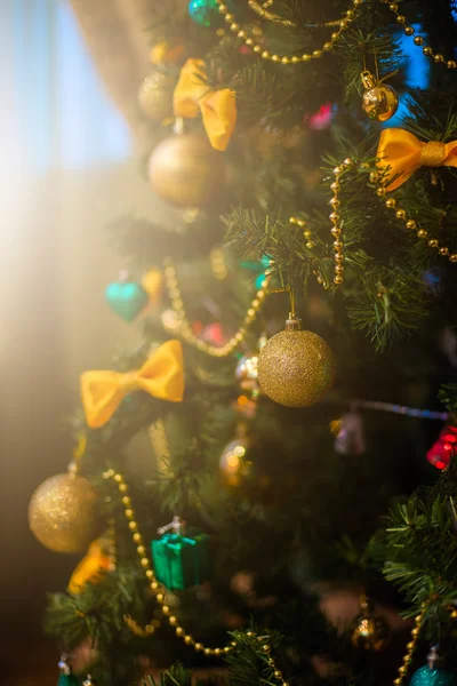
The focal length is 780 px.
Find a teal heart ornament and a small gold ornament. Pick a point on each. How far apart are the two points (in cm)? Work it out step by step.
Teal heart ornament: at (127, 298), depth ≈ 76.3 cm
Small gold ornament: at (296, 366), depth ≈ 52.8 cm
Gap in the image plane ≈ 15.6 cm
Depth gap = 76.3 - 52.8 = 23.5 cm
Straight-line distance = √(gap in the image plane² + depth gap²) = √(15.6² + 23.5²) = 28.2 cm
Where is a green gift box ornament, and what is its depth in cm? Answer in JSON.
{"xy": [181, 557], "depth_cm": 62.1}
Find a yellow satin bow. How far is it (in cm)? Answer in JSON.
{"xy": [139, 380], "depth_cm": 66.0}
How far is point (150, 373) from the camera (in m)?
0.662
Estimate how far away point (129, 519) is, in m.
0.662
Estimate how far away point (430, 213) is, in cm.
53.4
